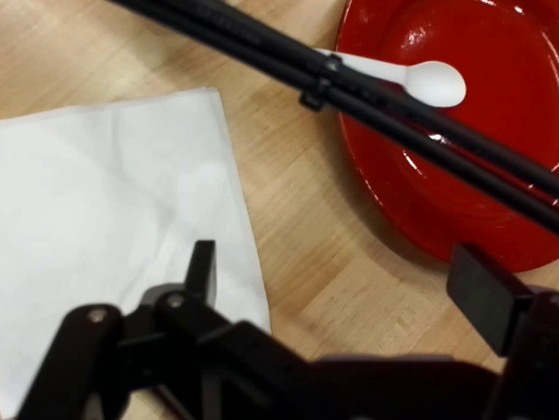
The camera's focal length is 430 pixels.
the white spoon at <435, 85> compared to the white napkin at <86, 216>, nearer: the white napkin
range to the point at <304, 250>: 0.294 m
distance camera to the red plate at <516, 245>: 0.330 m
estimated depth of the point at <79, 166>: 0.253 m
sensor-to-point at <297, 265> distance: 0.292 m
estimated 3D distance, the white napkin at <86, 216> to the white spoon at <435, 85>: 0.258 m
